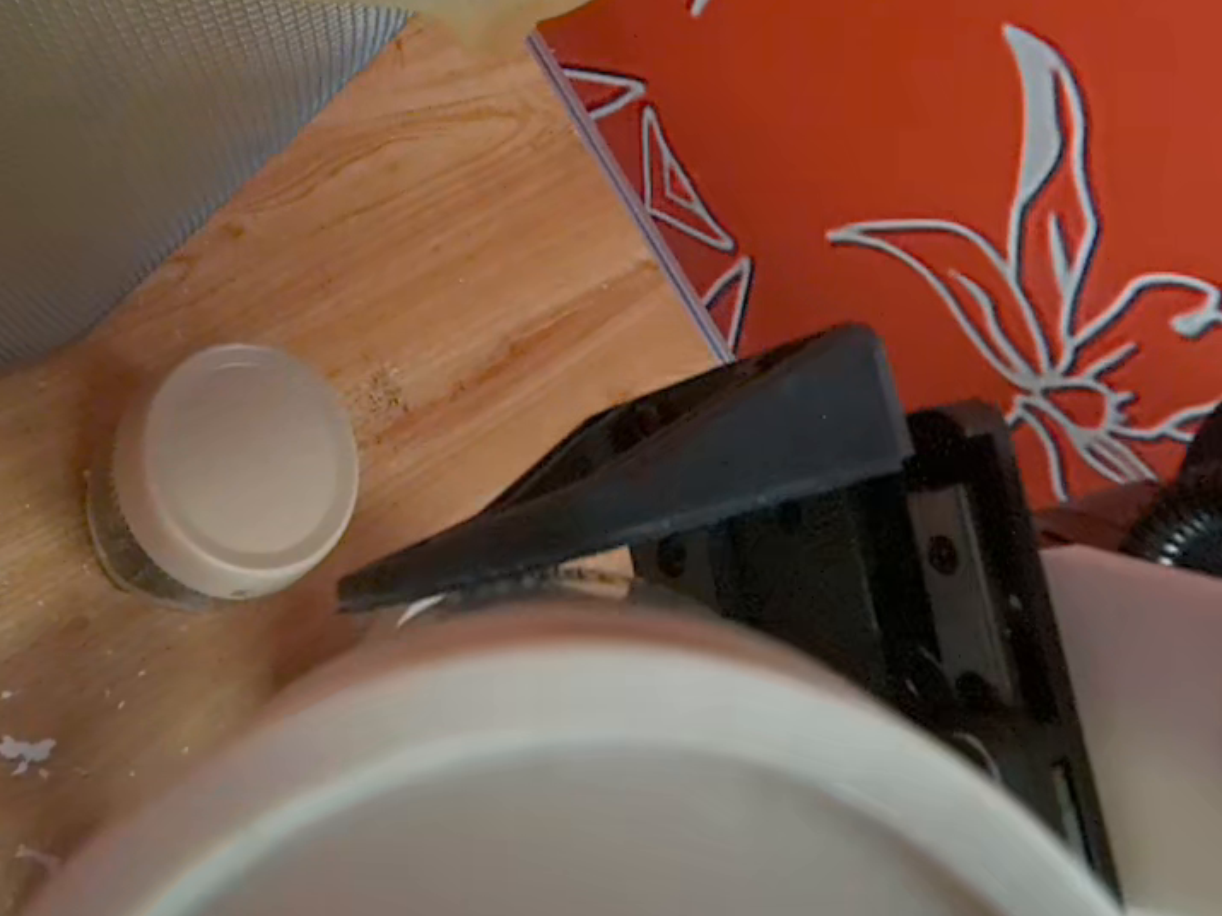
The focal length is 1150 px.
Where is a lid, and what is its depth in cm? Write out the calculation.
Location: (235, 446)
Opposite edges: (152, 559), (326, 385)
Size in the image = sqrt((326 - 152)^2 + (559 - 385)^2) = 246 px
Real size: about 8.4 cm
Distance from the camera = focal length * real size / size in the image = 1150 * 8.4 / 246 = 39.3 cm
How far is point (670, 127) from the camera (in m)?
0.801
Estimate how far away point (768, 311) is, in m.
0.808
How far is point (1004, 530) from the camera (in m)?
0.185
